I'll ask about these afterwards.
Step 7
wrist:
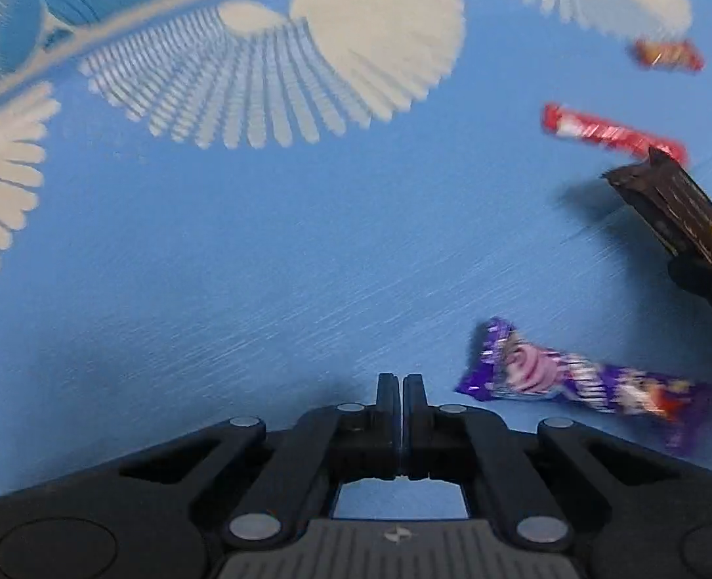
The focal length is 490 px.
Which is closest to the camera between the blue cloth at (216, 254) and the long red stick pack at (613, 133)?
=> blue cloth
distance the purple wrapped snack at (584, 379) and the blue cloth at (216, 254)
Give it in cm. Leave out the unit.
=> 16.8
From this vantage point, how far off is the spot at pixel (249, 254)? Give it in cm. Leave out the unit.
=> 21.8
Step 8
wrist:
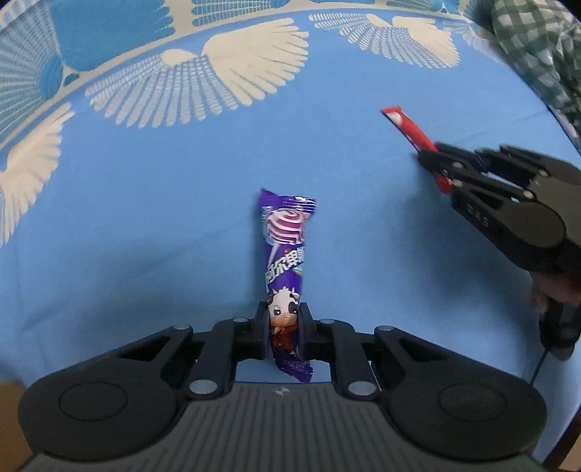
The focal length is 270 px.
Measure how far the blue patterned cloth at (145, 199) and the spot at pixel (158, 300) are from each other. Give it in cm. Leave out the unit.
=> 7.7
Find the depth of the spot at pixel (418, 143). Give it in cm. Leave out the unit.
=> 20.5
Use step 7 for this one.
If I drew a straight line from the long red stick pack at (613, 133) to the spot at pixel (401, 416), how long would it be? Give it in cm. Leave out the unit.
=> 23.5
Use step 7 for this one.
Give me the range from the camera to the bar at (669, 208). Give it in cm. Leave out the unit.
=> 18.4
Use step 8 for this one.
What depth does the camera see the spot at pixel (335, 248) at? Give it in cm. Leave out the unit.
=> 17.4
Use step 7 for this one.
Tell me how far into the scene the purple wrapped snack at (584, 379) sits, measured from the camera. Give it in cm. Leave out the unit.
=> 18.0
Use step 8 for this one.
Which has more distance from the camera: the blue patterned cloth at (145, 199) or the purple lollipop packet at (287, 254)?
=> blue patterned cloth
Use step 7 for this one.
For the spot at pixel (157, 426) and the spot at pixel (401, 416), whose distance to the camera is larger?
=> spot at pixel (157, 426)
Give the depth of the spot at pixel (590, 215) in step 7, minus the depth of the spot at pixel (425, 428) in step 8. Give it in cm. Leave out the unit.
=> 18.8
